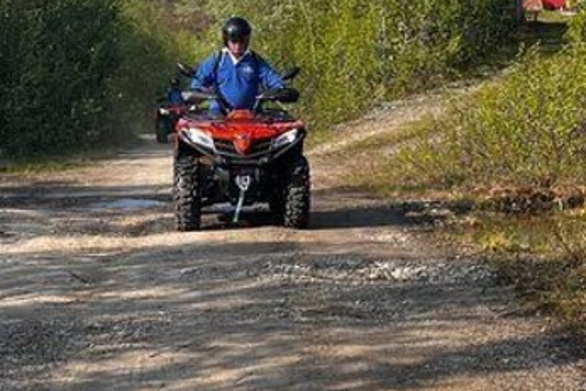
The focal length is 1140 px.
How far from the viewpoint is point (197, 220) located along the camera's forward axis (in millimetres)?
10660

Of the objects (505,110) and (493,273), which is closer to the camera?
(493,273)

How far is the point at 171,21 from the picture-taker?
6041 cm

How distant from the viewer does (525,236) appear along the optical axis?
406 inches

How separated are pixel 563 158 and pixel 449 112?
8.59 ft

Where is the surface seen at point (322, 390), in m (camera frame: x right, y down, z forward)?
(0.14, 0.94, 5.59)

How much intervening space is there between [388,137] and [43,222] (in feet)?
39.4

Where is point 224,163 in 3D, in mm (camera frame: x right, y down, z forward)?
(-625, -296, 10417)

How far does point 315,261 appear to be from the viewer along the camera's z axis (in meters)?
8.96

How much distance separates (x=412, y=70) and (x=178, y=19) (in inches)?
1253

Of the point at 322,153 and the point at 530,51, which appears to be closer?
the point at 530,51

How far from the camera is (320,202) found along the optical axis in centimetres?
1343

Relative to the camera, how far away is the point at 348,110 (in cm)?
3040

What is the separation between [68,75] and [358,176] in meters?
11.5

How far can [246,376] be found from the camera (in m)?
5.80

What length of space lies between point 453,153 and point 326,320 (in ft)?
23.4

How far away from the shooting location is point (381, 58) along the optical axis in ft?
100.0

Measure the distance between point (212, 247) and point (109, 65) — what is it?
19.1 metres

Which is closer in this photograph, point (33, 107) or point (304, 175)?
point (304, 175)

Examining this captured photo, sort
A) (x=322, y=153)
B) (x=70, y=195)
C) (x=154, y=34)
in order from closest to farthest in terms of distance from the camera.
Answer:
(x=70, y=195)
(x=322, y=153)
(x=154, y=34)

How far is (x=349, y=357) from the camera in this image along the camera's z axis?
242 inches

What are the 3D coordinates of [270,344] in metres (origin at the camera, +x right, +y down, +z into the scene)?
(-0.13, 0.83, 6.39)

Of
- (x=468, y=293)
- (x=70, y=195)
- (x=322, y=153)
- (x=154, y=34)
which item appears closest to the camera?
(x=468, y=293)
